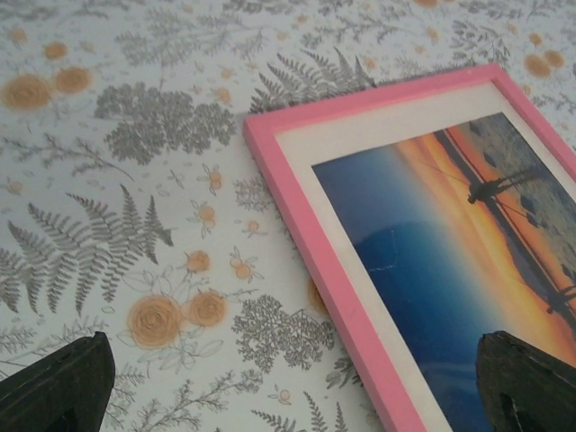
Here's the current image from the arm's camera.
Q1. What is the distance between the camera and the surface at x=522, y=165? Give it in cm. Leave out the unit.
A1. 44.3

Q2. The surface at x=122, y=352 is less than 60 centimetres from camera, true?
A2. yes

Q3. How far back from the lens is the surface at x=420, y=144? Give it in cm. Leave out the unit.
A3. 42.1

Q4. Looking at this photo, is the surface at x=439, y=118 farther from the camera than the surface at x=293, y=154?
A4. yes

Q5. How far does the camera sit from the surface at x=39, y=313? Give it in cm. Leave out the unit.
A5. 28.5

